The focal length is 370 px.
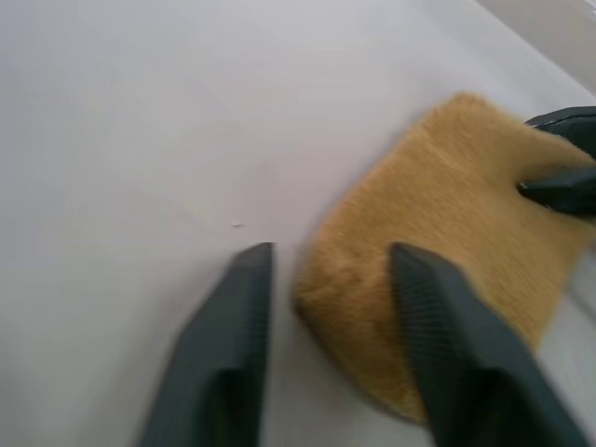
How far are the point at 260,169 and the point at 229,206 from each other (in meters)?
0.019

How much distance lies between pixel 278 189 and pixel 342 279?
0.035 meters

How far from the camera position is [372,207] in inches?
4.94

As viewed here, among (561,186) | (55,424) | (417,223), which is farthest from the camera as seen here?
(561,186)

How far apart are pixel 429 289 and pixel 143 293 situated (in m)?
0.066

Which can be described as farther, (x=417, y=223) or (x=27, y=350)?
(x=417, y=223)

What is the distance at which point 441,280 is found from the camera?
7.5 centimetres

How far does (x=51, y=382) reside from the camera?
0.074 metres

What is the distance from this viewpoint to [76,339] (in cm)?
7.9

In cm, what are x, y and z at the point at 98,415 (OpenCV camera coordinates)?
(-4.0, 3.8, 7.3)

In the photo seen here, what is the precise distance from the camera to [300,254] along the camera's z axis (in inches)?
4.10

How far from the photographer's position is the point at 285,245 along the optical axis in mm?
103

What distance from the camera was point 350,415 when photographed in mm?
86

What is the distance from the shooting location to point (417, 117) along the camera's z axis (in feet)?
0.543

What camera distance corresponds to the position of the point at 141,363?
80mm

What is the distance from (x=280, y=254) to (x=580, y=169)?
14.9 centimetres

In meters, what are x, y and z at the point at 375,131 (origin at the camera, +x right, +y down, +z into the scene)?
(0.030, -0.037, 0.147)

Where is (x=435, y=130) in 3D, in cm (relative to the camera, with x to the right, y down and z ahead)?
(6.1, -4.3, 16.4)

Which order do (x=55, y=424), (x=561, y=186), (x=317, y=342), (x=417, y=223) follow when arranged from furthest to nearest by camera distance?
(x=561, y=186) > (x=417, y=223) > (x=317, y=342) > (x=55, y=424)

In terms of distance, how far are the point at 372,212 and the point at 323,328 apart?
4.5cm

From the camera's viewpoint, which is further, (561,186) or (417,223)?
(561,186)

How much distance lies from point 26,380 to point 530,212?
185 mm
